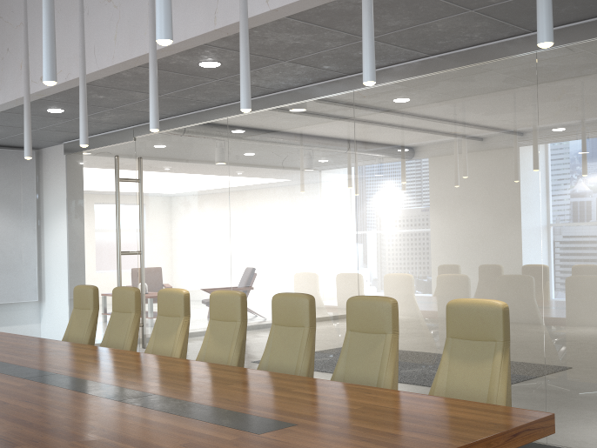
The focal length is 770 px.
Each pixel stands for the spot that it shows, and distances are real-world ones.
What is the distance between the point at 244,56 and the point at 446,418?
8.17ft

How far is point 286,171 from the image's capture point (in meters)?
8.60

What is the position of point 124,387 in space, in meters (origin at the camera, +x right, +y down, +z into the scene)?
(-1.11, 1.04, 4.88)

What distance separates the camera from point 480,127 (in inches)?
271

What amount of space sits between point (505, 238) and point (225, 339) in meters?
2.55

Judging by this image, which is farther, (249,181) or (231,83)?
(249,181)

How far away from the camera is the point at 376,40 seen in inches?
260

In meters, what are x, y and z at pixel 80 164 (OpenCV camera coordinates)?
(-3.36, -0.91, 11.80)

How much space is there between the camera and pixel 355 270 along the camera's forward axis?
7.89m

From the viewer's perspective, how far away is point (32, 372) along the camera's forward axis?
5.55 metres

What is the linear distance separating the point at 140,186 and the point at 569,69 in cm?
620

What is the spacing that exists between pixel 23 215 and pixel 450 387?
9324 millimetres

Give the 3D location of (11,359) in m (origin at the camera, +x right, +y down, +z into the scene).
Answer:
(-2.35, 1.11, 6.25)

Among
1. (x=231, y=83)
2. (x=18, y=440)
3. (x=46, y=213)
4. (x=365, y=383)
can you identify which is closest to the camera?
(x=18, y=440)

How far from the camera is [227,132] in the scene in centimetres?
933

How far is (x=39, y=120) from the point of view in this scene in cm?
1005

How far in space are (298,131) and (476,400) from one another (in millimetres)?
4368

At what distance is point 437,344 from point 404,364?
0.44 meters

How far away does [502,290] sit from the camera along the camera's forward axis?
6.72m

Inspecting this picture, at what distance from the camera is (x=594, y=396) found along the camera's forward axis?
6.15 metres

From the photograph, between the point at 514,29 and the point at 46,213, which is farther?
the point at 46,213

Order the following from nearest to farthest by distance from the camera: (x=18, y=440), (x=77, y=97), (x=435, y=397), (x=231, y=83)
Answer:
(x=18, y=440), (x=435, y=397), (x=231, y=83), (x=77, y=97)
